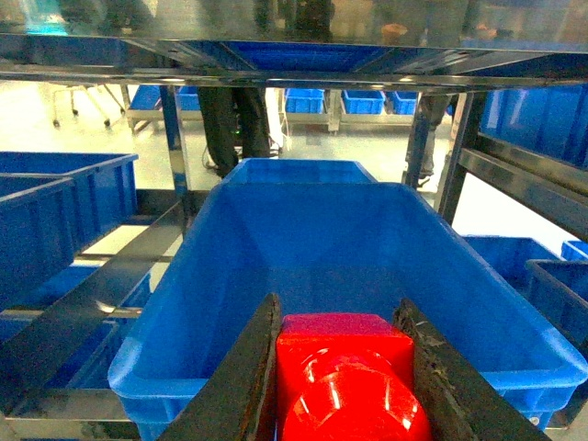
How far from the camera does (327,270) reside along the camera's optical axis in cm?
67.5

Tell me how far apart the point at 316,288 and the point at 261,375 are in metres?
0.567

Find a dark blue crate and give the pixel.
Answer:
[340, 231]

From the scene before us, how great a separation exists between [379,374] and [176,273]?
1.045ft

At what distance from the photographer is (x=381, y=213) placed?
64.2 cm

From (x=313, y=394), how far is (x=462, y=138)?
1.026m

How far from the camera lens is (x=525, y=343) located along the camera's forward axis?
0.297m

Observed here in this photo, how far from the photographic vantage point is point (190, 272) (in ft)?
1.292

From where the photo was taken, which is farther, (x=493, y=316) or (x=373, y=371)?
(x=493, y=316)

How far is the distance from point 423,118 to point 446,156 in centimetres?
12.5

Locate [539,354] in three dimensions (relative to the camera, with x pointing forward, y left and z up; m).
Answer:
(0.279, -0.183, -0.095)

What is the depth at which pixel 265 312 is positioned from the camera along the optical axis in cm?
8.8

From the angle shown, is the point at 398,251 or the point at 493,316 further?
the point at 398,251

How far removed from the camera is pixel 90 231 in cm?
81.3

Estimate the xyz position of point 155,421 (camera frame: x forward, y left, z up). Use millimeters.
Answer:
(236, 92, -123)

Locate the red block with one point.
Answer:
(344, 377)

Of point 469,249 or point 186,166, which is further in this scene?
point 186,166

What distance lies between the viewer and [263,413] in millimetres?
65

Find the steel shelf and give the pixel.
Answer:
(275, 74)

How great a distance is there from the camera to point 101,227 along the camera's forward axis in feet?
2.824
